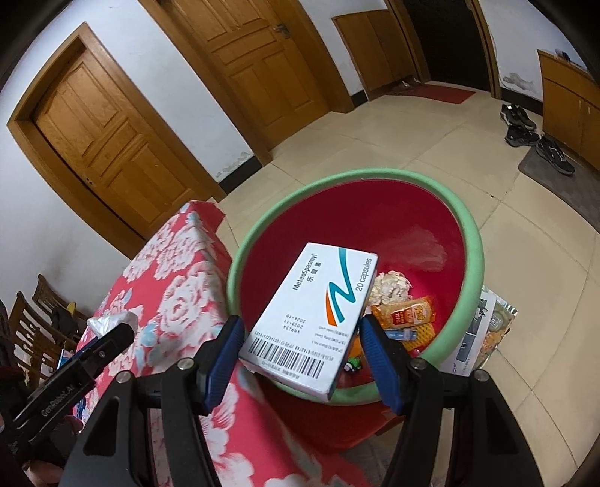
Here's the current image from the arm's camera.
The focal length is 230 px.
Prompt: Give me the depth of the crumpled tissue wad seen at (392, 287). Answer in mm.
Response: 361

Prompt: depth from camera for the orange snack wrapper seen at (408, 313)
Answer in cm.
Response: 32.8

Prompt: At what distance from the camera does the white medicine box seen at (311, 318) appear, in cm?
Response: 11.2

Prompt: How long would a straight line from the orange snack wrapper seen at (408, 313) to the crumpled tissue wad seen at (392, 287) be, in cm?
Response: 5.4

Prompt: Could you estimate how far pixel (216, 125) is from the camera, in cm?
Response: 133.2

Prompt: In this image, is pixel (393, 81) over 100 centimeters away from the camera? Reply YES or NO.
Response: YES

